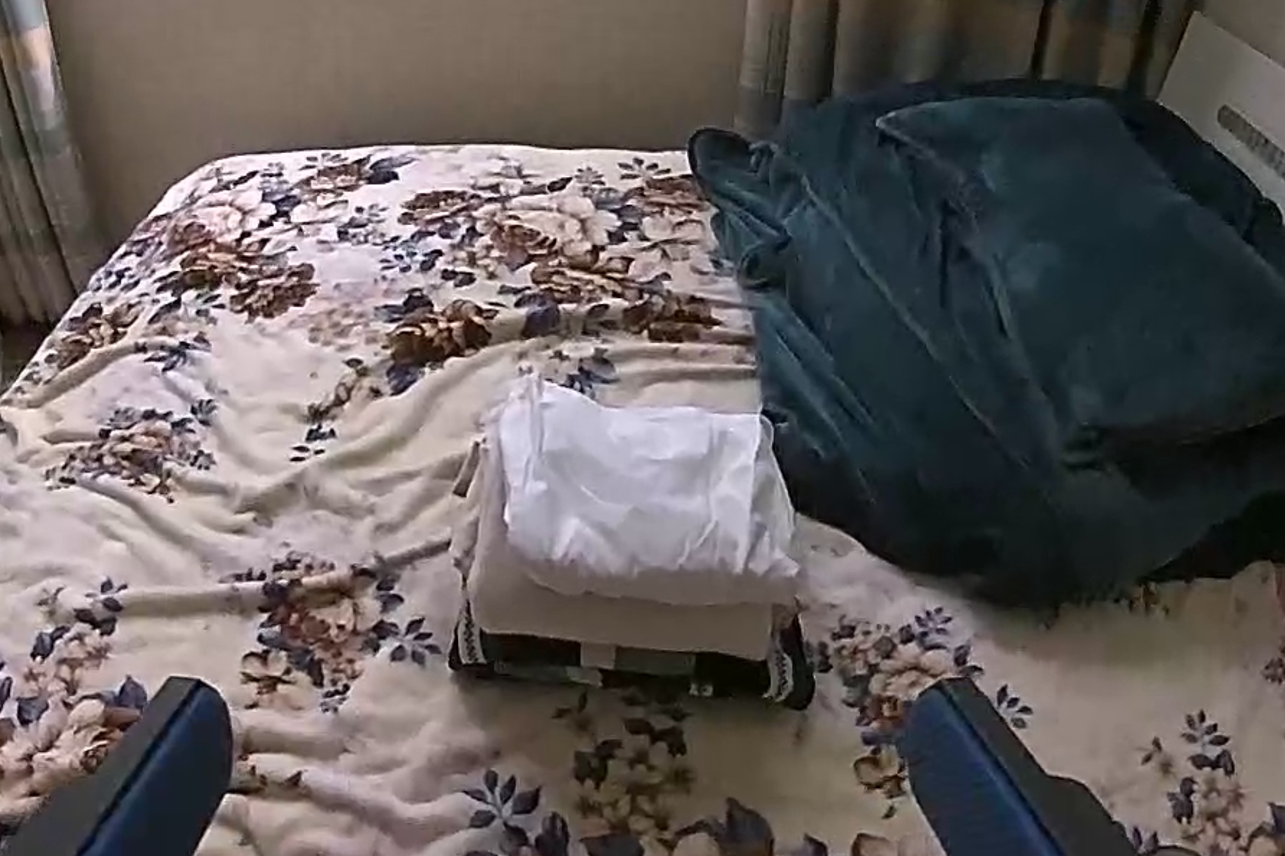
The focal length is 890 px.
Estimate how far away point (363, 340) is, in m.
1.201
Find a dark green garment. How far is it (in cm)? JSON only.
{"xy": [986, 399], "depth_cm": 89.7}
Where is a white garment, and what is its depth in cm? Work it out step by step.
Pixel: (666, 503)
Endpoints: (505, 480), (790, 507)
Size in the image = √((790 - 505)² + (507 - 480)²) = 286 px
Actual size ≈ 24.8 cm
Depth = focal length × actual size / size in the image = 890 × 24.8 / 286 = 77.2 cm
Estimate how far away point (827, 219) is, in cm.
118.2
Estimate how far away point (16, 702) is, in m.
0.762
